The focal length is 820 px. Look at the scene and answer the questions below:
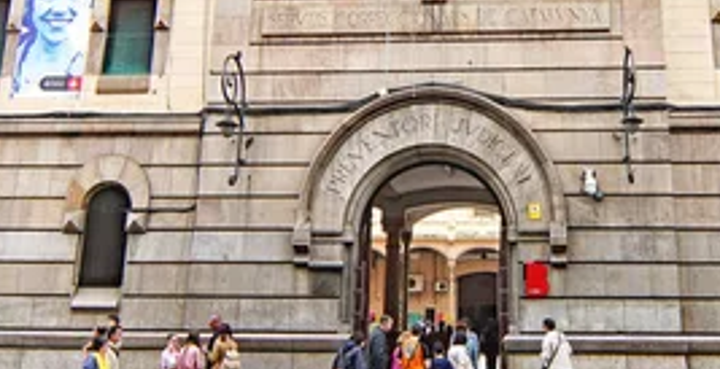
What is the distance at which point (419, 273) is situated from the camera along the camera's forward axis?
42841mm

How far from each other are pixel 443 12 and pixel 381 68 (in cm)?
185

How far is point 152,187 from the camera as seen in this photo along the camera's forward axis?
18.4m

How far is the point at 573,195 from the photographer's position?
54.1 feet

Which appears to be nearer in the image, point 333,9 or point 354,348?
point 354,348

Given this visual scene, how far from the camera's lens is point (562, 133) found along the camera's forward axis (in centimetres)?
1674

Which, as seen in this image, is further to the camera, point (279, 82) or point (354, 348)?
point (279, 82)

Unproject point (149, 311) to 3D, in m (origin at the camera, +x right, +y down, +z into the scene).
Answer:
(-4.24, 2.54, 17.77)

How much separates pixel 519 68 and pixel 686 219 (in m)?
4.64

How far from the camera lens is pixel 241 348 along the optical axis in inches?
672

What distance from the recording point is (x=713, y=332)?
1588 centimetres

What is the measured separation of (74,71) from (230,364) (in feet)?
26.3

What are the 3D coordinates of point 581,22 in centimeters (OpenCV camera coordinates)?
(476, -347, 1698)

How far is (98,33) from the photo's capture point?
1920cm

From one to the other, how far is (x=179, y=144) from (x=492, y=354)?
9051mm

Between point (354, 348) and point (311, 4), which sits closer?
point (354, 348)

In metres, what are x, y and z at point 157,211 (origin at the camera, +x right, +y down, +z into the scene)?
(-4.24, 0.52, 18.20)

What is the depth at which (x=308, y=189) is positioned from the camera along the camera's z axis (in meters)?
17.3

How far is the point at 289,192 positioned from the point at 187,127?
2.78 m

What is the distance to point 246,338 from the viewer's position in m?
17.0

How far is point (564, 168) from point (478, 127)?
1.97 metres
